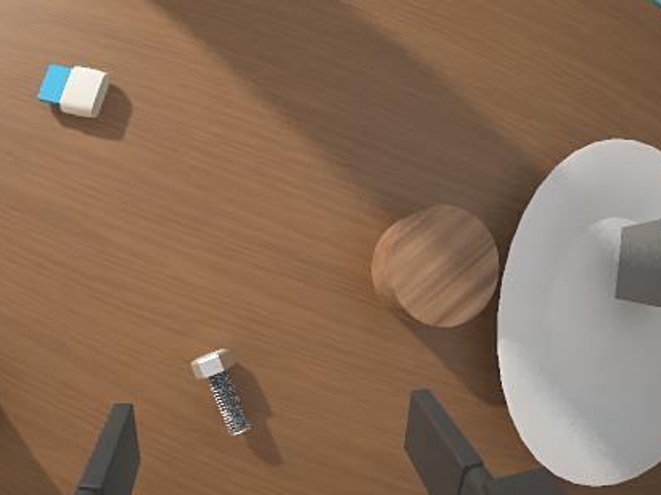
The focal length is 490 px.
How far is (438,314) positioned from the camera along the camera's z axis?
0.658 ft

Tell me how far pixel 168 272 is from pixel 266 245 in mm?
46

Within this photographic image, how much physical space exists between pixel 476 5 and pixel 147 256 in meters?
0.22

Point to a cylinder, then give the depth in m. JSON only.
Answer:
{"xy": [436, 267], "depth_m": 0.202}

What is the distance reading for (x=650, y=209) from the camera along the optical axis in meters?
0.25

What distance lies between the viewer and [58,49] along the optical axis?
0.21 metres

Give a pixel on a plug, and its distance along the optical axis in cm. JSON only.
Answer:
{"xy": [74, 89], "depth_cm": 20.0}

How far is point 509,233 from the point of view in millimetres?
241

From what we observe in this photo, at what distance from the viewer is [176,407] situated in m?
0.21

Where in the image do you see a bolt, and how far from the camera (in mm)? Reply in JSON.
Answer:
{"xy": [222, 388], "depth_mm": 201}

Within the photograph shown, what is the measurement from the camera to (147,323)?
0.685ft

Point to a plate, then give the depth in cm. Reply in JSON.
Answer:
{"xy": [594, 346], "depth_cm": 24.0}

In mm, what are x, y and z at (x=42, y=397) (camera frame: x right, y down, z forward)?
(-132, 75, 197)

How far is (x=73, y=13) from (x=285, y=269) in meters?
0.17

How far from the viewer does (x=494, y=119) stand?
9.63 inches

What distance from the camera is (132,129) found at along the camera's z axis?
21.4 cm

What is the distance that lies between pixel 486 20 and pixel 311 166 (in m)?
0.14

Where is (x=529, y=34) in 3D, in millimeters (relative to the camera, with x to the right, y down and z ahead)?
(121, -119, 255)
